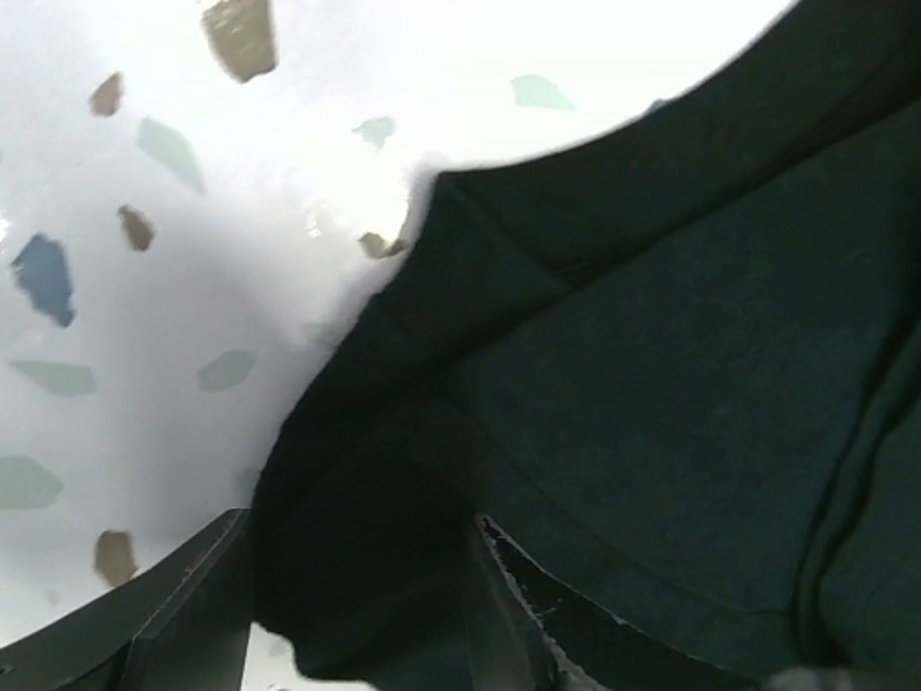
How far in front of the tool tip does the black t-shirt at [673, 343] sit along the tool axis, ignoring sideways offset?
3 centimetres.
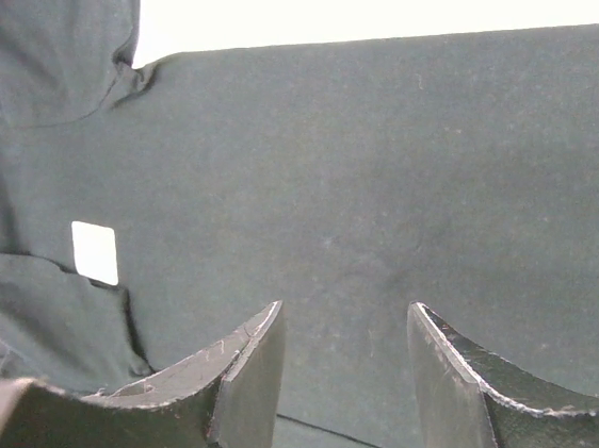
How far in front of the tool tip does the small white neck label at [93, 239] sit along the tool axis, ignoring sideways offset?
16 centimetres.
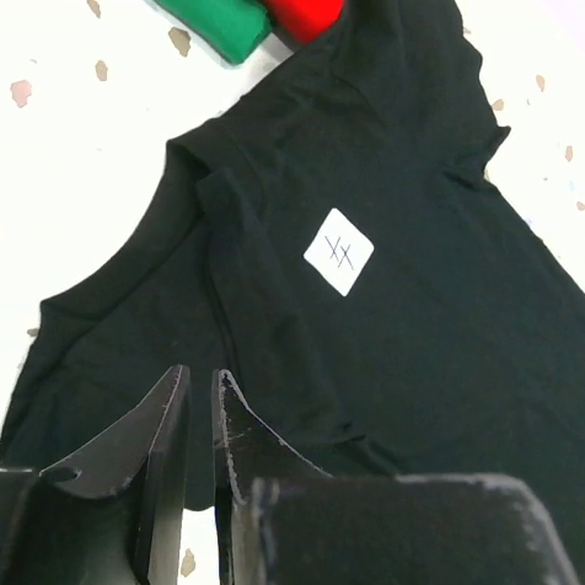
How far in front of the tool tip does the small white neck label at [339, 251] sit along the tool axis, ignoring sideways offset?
19 centimetres.
